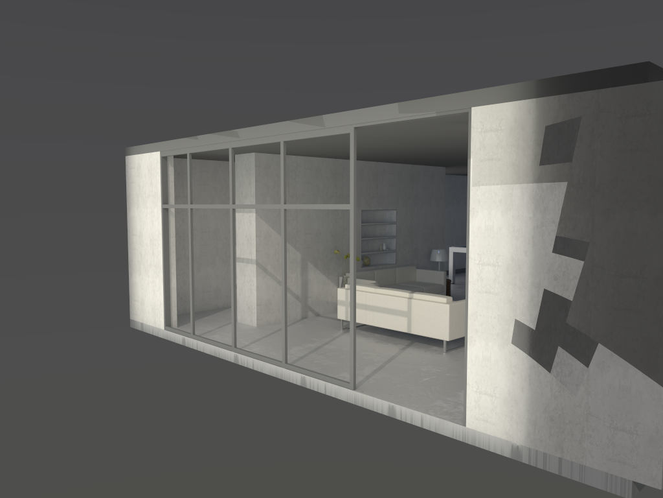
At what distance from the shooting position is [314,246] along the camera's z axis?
903 cm

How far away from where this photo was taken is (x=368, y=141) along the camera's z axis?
674 cm

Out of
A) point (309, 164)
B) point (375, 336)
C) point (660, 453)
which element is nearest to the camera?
point (660, 453)

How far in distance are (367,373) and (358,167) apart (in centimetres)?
448

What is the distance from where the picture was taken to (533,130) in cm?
403

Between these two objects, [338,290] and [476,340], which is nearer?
[476,340]

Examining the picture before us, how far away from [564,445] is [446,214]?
10.6m

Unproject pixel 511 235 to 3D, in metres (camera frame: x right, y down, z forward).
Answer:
(1.32, -0.10, 4.19)

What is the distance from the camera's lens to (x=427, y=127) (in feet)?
18.1

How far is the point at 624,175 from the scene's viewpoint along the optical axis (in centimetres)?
362

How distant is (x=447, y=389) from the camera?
18.0ft

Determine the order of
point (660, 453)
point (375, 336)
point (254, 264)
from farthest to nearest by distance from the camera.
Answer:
point (254, 264), point (375, 336), point (660, 453)

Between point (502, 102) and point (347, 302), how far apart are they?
4325mm

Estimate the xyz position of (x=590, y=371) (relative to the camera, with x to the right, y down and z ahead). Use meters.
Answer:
(1.73, 0.81, 3.83)

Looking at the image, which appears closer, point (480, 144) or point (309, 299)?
point (480, 144)

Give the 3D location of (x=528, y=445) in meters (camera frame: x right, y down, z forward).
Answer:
(1.43, 1.43, 4.19)

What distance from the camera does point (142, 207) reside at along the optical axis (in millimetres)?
8411

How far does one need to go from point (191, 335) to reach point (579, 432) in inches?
202

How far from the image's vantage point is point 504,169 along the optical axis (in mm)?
4210

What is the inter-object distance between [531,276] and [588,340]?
1.87ft

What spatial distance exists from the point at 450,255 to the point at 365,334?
554 centimetres

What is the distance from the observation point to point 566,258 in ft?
12.8

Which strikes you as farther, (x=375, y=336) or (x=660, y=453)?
(x=375, y=336)
